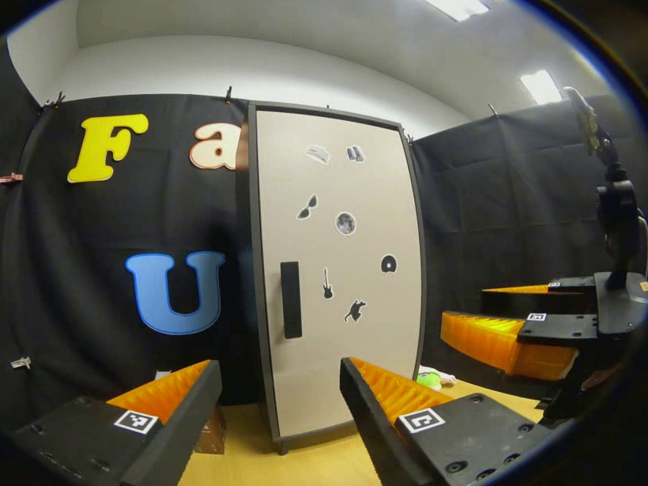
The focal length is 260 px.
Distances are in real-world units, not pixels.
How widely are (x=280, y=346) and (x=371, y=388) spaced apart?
36.5cm

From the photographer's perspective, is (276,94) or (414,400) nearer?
(414,400)

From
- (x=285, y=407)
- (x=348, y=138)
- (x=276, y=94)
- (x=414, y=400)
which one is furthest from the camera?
(x=276, y=94)

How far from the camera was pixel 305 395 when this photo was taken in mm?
447

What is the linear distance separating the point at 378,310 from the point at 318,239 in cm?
22.1

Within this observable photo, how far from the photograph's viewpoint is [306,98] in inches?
43.77

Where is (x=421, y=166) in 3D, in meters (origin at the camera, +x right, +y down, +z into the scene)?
(0.623, -0.527, 1.431)

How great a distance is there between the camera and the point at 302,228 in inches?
18.35

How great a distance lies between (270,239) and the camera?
1.442ft

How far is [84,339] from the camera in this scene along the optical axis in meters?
0.488

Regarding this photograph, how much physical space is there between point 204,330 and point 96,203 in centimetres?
62.0

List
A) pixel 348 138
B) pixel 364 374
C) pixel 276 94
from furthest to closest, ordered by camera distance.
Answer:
1. pixel 276 94
2. pixel 348 138
3. pixel 364 374

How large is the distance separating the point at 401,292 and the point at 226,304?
0.570m

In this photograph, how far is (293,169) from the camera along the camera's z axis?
0.473 meters

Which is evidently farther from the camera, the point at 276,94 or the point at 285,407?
the point at 276,94

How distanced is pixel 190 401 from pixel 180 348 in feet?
2.608

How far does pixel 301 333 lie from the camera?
16.64 inches

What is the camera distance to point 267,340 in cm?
42.0

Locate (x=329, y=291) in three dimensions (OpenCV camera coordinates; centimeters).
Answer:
(1.2, 10.5, 47.7)

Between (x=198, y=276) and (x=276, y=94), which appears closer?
(x=198, y=276)

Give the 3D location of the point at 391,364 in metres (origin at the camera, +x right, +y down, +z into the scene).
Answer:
(0.176, 0.329, 0.535)

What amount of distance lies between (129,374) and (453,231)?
1.658 m

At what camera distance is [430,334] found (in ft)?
4.340
